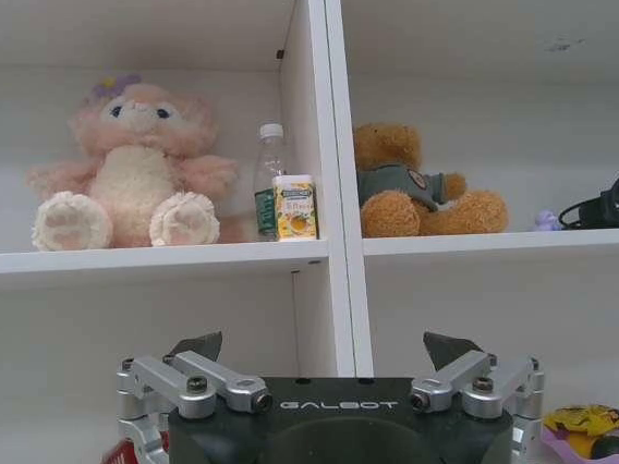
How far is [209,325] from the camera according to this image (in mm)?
630

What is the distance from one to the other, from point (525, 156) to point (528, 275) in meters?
0.23

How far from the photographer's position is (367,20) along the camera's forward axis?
0.61 metres

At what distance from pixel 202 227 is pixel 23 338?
346 millimetres

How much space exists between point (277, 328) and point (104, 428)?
27.7cm

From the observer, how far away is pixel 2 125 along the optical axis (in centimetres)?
61.9

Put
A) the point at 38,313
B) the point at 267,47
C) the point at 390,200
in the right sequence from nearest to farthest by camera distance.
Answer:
the point at 390,200, the point at 38,313, the point at 267,47

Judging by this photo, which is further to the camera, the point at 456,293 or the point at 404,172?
the point at 456,293

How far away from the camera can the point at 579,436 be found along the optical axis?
62.2 cm

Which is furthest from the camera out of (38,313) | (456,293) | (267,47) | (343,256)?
(456,293)

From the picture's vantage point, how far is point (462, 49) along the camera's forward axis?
2.301 ft

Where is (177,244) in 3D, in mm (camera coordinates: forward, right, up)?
(441, -137, -13)

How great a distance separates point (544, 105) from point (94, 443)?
0.96 m

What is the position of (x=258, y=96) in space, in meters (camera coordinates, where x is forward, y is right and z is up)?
(0.711, -0.084, 0.225)

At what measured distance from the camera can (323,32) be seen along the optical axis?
48.4 cm

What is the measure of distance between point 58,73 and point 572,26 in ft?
2.60

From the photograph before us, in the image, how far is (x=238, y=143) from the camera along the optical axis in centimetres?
68.9

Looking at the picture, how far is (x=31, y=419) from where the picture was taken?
560mm

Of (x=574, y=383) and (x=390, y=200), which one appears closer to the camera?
(x=390, y=200)

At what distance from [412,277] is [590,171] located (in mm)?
436

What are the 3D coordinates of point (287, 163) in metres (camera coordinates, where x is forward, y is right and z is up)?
(0.577, -0.030, 0.091)

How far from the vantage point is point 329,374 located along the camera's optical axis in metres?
0.46

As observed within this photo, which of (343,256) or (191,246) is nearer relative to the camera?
(191,246)
